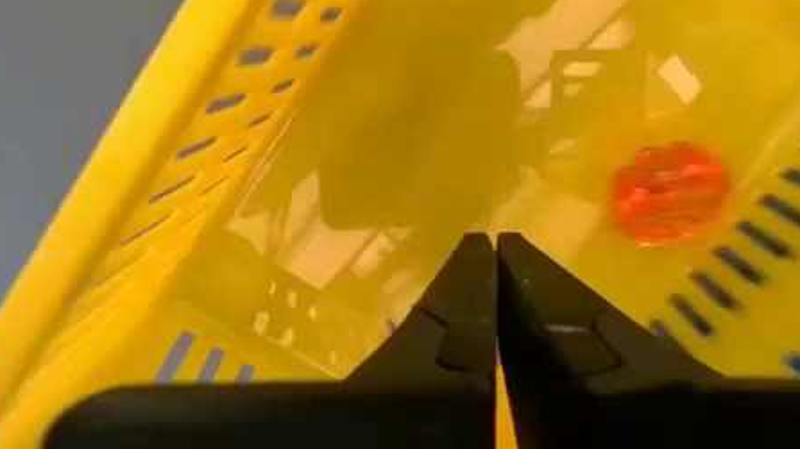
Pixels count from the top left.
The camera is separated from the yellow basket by 111 millimetres.
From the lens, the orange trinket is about 119 millimetres away.
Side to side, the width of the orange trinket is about 26 millimetres.
